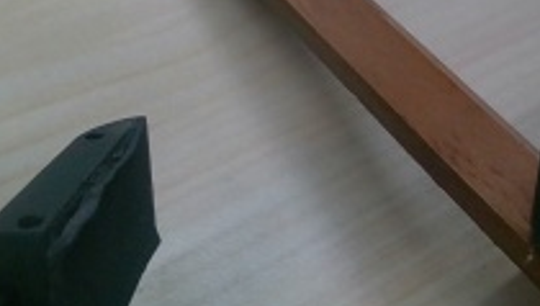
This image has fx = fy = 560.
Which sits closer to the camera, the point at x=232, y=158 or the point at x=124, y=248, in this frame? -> The point at x=124, y=248
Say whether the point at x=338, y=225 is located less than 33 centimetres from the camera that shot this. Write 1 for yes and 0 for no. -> 1
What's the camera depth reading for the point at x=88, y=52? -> 16.6 centimetres
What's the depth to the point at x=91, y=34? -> 16.9 centimetres
